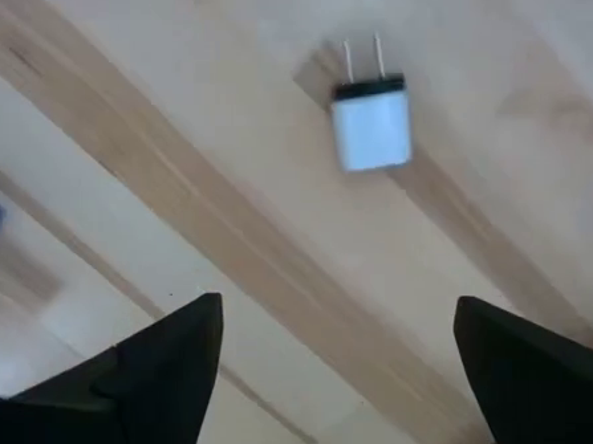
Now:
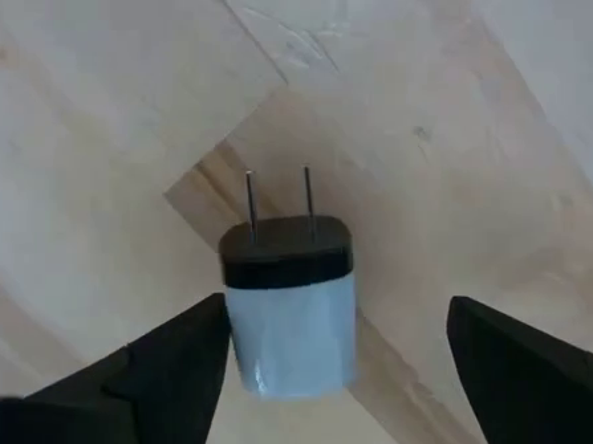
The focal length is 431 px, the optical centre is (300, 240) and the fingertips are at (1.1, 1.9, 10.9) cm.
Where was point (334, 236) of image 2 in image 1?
[396, 74]
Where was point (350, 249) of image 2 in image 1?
[405, 83]
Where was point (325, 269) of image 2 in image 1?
[390, 87]
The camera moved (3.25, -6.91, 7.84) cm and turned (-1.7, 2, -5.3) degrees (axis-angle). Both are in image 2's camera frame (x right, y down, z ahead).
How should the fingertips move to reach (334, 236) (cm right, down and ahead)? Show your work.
In image 1: (396, 74)
Lens distortion: small
Without the rotation = (396, 74) rotated by (1.7, -2, 5.3) degrees = (397, 69)
Disparity in y = 69 − 236 = -167 px
Pixels from centre = 69 − 240 = -171 px
Depth = (focal length × move down − pixels from centre × move ahead) ÷ disparity = (431 × (-6.91) − (-171) × 7.84) ÷ (-167) = (-2978.21 − (-1340.64)) ÷ (-167) = -1637.57 ÷ (-167) = 9.8 cm
Right of the camera = (x − centre x) × depth ÷ focal length = (334 − 300) × 9.8 ÷ 431 = 0.8 cm
Down from the camera = (y − centre y) × depth ÷ focal length = (236 − 240) × 9.8 ÷ 431 = -0.1 cm
Offset = (right, down, depth) − fingertips = (0.8, -0.1, 9.8) − (1.1, 1.9, 10.9) = (-0.3, -2.0, -1.1) cm
Would closing now pinch that exact spot? no
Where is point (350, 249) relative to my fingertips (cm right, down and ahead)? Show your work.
In image 1: (405, 83)
Lens distortion: small
Without the rotation = (405, 83) rotated by (1.7, -2, 5.3) degrees = (405, 80)
Disparity in y = 80 − 249 = -169 px
Pixels from centre = 80 − 240 = -160 px
Depth = (focal length × move down − pixels from centre × move ahead) ÷ disparity = (431 × (-6.91) − (-160) × 7.84) ÷ (-169) = (-2978.21 − (-1254.4)) ÷ (-169) = -1723.81 ÷ (-169) = 10.2 cm
Right of the camera = (x − centre x) × depth ÷ focal length = (350 − 300) × 10.2 ÷ 431 = 1.2 cm
Down from the camera = (y − centre y) × depth ÷ focal length = (249 − 240) × 10.2 ÷ 431 = 0.2 cm
Offset = (right, down, depth) − fingertips = (1.2, 0.2, 10.2) − (1.1, 1.9, 10.9) = (0.1, -1.7, -0.7) cm
Would closing now pinch that exact spot? maybe
